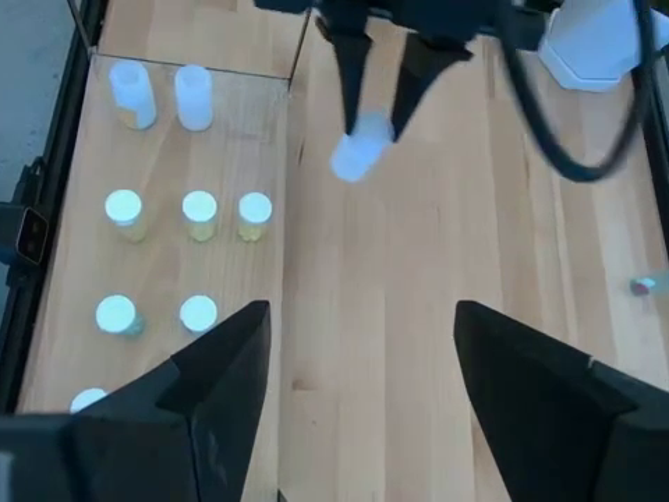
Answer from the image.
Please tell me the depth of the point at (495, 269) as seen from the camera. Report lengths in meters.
about 0.529 meters
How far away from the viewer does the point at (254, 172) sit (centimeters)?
about 44.1 centimeters
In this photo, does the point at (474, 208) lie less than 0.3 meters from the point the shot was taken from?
no
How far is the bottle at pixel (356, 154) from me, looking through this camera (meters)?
about 0.340 meters
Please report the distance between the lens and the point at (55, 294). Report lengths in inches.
about 14.2 inches
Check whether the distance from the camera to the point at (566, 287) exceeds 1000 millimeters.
no
